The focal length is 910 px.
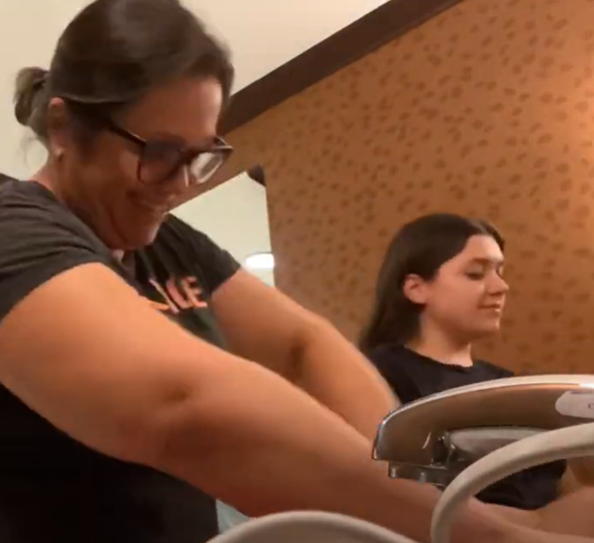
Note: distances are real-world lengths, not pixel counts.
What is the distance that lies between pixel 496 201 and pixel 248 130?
0.81 metres

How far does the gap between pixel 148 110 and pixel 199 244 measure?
18 cm

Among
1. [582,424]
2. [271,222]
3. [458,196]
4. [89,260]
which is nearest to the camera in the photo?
[582,424]

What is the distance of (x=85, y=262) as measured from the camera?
1.92ft

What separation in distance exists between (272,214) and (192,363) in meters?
1.95

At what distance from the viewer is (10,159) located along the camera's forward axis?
7.52 ft

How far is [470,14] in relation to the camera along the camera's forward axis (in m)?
2.17

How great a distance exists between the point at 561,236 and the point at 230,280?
1.15 metres

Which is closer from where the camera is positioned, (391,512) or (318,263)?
(391,512)

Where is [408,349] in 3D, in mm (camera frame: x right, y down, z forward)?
(193, 135, 1570)

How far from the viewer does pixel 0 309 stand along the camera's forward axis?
0.57 metres

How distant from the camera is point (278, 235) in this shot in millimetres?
2424

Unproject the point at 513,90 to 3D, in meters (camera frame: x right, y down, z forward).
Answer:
(0.49, -0.41, 2.05)

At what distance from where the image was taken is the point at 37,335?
0.54 meters

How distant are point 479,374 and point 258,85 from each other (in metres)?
1.18

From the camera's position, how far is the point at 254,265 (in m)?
2.99

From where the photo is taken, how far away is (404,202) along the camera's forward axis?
2.18m

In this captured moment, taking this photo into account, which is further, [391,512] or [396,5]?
[396,5]

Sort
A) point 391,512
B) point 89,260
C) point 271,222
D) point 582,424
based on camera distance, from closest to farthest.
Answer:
point 582,424 < point 391,512 < point 89,260 < point 271,222

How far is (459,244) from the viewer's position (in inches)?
66.1

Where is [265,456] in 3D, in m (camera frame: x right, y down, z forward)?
(-0.02, 0.10, 0.48)

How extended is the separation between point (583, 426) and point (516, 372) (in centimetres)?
159
